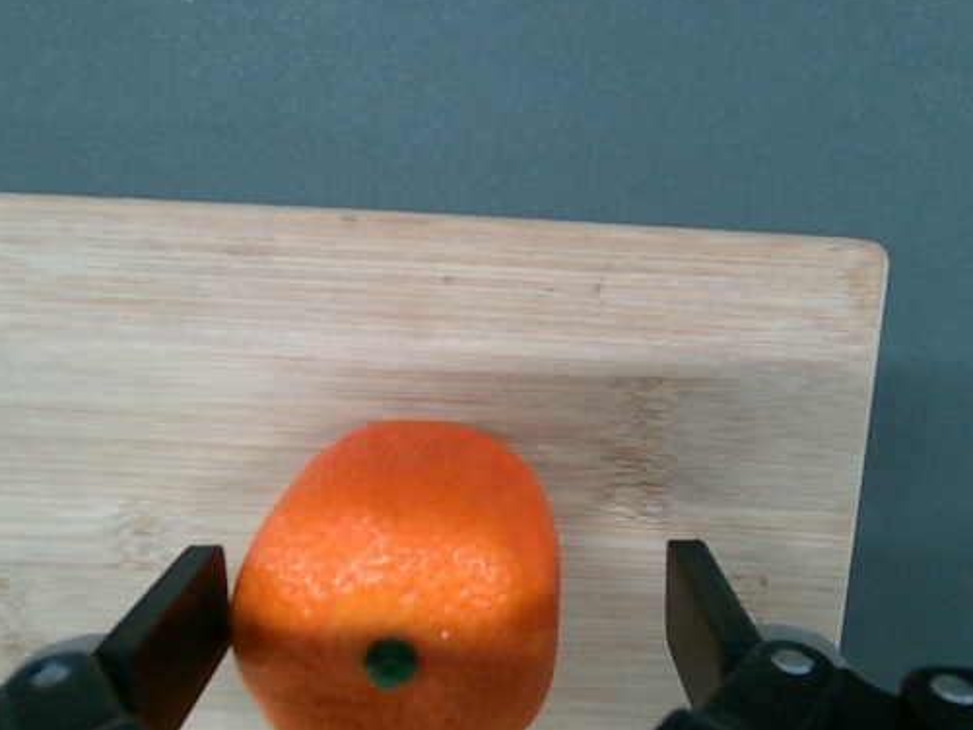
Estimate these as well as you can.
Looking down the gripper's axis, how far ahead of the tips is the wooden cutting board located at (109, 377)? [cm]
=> 2.2 centimeters
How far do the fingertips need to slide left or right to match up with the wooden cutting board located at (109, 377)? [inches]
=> left 3.3 inches
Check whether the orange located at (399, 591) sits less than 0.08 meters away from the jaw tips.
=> yes
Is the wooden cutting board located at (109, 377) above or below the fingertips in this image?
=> above
